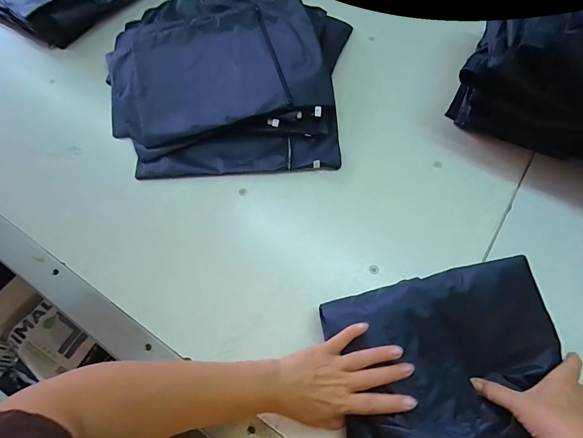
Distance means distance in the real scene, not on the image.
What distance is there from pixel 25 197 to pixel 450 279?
676mm

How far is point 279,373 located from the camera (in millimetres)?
364

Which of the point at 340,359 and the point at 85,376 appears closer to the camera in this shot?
the point at 85,376

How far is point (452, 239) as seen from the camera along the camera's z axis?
0.52 metres

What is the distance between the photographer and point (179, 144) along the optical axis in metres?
0.58

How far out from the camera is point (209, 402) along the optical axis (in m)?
0.32

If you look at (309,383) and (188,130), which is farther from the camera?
(188,130)

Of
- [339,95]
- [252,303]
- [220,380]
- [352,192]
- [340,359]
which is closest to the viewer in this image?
[220,380]

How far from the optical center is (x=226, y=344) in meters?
0.45

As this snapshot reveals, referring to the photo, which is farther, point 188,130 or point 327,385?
point 188,130

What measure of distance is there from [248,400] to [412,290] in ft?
0.73

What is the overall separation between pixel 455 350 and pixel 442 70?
52.7 centimetres

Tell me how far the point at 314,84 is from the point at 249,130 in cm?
14.3

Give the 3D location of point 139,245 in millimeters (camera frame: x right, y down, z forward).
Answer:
(-239, 42, 524)

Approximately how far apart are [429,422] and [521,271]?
198 mm

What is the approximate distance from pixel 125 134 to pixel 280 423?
523mm

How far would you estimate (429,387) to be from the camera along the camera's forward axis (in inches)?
14.27

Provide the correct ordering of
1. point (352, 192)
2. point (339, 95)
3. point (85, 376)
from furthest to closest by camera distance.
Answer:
point (339, 95), point (352, 192), point (85, 376)

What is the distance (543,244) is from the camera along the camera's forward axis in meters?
0.51

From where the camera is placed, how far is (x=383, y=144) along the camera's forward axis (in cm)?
59.8

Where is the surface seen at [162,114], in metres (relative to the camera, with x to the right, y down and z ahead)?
(-0.226, -0.181, 0.598)

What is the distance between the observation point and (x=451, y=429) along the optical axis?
33.8 cm

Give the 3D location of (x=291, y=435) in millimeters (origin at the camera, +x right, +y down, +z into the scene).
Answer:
(0, 260, 396)
